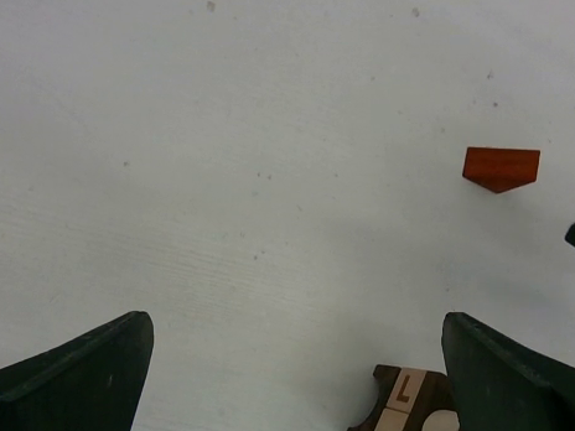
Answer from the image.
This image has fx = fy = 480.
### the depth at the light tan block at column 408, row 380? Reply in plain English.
The camera sees the light tan block at column 408, row 380 at a depth of 31.8 centimeters.

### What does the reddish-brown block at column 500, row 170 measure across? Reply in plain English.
The real-world width of the reddish-brown block at column 500, row 170 is close to 3.7 centimeters.

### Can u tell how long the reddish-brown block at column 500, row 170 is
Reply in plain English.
Judging from the image, the reddish-brown block at column 500, row 170 is about 5.9 centimeters long.

